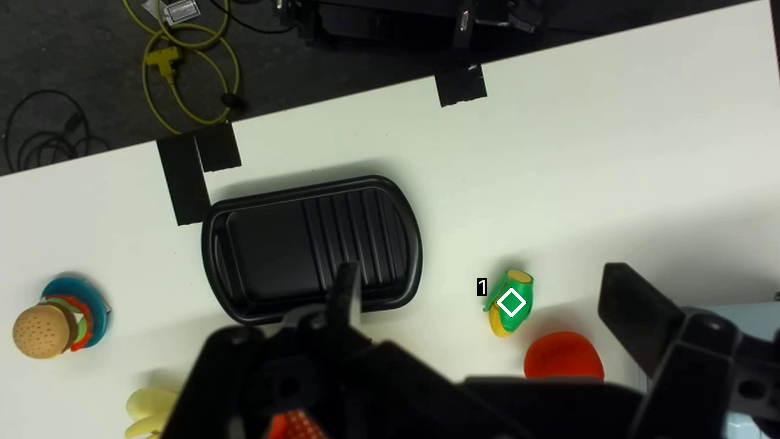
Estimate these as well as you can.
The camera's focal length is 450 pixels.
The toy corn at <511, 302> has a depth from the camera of 47.1 centimetres.
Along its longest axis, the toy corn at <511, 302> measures 7.2 centimetres.
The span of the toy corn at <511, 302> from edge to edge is 4.6 centimetres.
